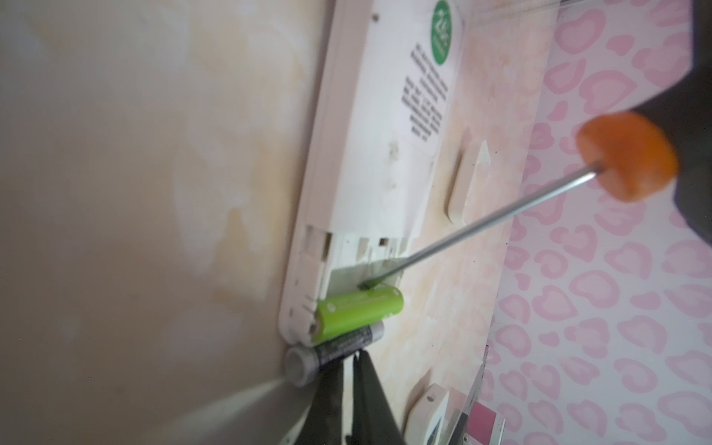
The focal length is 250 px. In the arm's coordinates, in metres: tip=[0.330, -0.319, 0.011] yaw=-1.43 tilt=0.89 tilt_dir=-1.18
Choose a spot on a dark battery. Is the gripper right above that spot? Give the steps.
Dark battery: pixel (335, 349)
Where the gripper would land: (334, 359)
Error right in the picture ≈ -0.013 m
Error up in the picture ≈ 0.018 m
Picture right, in the arm's axes = (cos(yaw), sin(yaw)) = (cos(-1.43), sin(-1.43)) = (0.140, -0.990)
Picture up, in the arm's axes = (-sin(yaw), cos(yaw)) = (0.990, 0.140)
Move = error right * picture right + error up * picture up = -0.013 * (0.140, -0.990) + 0.018 * (0.990, 0.140) = (0.016, 0.015) m
Goal = tip + move = (0.330, -0.319) + (0.016, 0.015) = (0.346, -0.304) m
Length of the move = sqrt(0.016^2 + 0.015^2) = 0.022 m
Lined up (within 0.02 m)? 0.022 >= 0.02, so no
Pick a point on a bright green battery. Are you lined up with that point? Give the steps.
Bright green battery: pixel (358, 312)
Where the gripper would land: (334, 359)
Error right in the picture ≈ -0.006 m, after correcting for the viewing angle (in raw pixels, the point is right of the landing spot)
Error up in the picture ≈ 0.029 m
Picture right, in the arm's axes = (cos(yaw), sin(yaw)) = (cos(-1.43), sin(-1.43)) = (0.140, -0.990)
Picture up, in the arm's axes = (-sin(yaw), cos(yaw)) = (0.990, 0.140)
Move = error right * picture right + error up * picture up = -0.006 * (0.140, -0.990) + 0.029 * (0.990, 0.140) = (0.028, 0.010) m
Goal = tip + move = (0.330, -0.319) + (0.028, 0.010) = (0.358, -0.309) m
Length of the move = sqrt(0.028^2 + 0.010^2) = 0.030 m
Lined up (within 0.02 m)? 0.030 >= 0.02, so no
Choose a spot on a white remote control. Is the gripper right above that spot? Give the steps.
White remote control: pixel (369, 154)
Where the gripper would land: (334, 359)
Error right in the picture ≈ -0.005 m, after correcting for the viewing angle (in raw pixels, the point is right of the landing spot)
Error up in the picture ≈ 0.072 m
Picture right, in the arm's axes = (cos(yaw), sin(yaw)) = (cos(-1.43), sin(-1.43)) = (0.140, -0.990)
Picture up, in the arm's axes = (-sin(yaw), cos(yaw)) = (0.990, 0.140)
Move = error right * picture right + error up * picture up = -0.005 * (0.140, -0.990) + 0.072 * (0.990, 0.140) = (0.071, 0.015) m
Goal = tip + move = (0.330, -0.319) + (0.071, 0.015) = (0.401, -0.304) m
Length of the move = sqrt(0.071^2 + 0.015^2) = 0.073 m
Lined up (within 0.02 m)? 0.073 >= 0.02, so no
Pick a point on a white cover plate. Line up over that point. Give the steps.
White cover plate: pixel (465, 181)
Where the gripper would land: (334, 359)
Error right in the picture ≈ 0.116 m
Error up in the picture ≈ 0.054 m
Picture right, in the arm's axes = (cos(yaw), sin(yaw)) = (cos(-1.43), sin(-1.43)) = (0.140, -0.990)
Picture up, in the arm's axes = (-sin(yaw), cos(yaw)) = (0.990, 0.140)
Move = error right * picture right + error up * picture up = 0.116 * (0.140, -0.990) + 0.054 * (0.990, 0.140) = (0.070, -0.107) m
Goal = tip + move = (0.330, -0.319) + (0.070, -0.107) = (0.400, -0.426) m
Length of the move = sqrt(0.070^2 + (-0.107)^2) = 0.128 m
Lined up before the move (within 0.02 m)? 0.128 >= 0.02, so no
